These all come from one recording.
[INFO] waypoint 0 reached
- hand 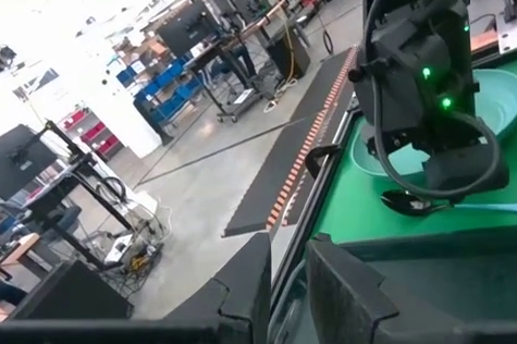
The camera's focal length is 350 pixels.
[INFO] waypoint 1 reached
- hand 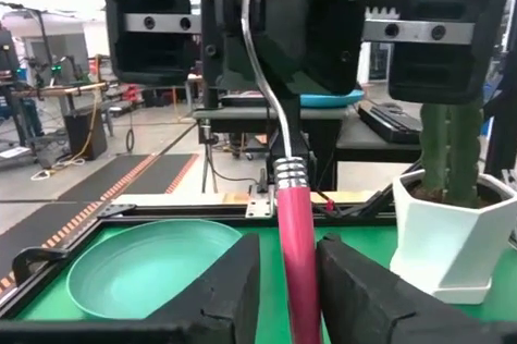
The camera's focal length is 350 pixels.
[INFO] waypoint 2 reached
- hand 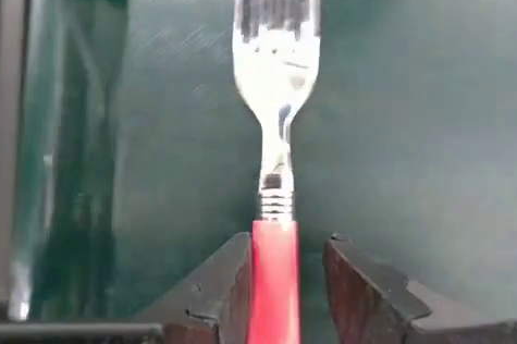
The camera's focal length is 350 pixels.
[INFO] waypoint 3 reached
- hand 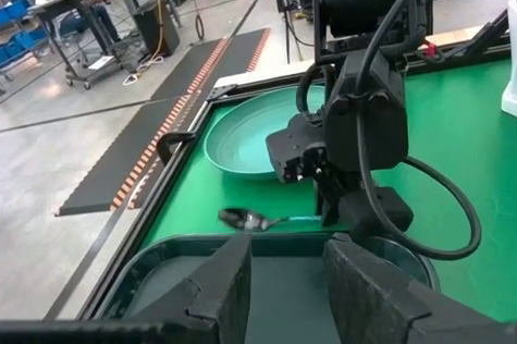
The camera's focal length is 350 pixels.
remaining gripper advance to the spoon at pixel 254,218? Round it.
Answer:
Roughly 13 inches.
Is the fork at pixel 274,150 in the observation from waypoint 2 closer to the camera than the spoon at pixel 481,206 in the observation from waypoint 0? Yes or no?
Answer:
Yes.
